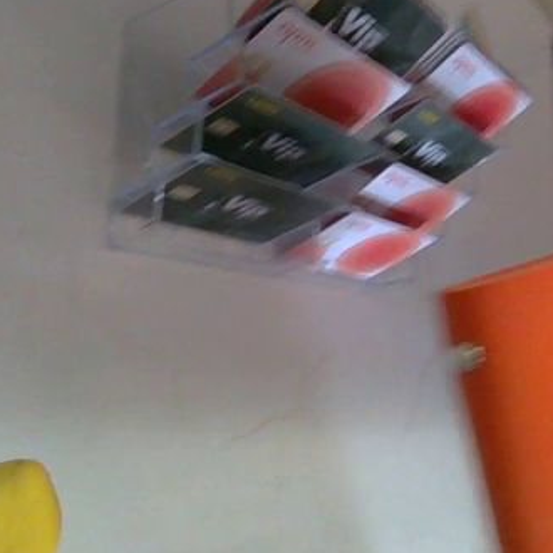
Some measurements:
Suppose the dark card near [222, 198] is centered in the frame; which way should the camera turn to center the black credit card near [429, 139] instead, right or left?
Right.
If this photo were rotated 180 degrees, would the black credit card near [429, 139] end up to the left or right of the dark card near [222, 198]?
Left.
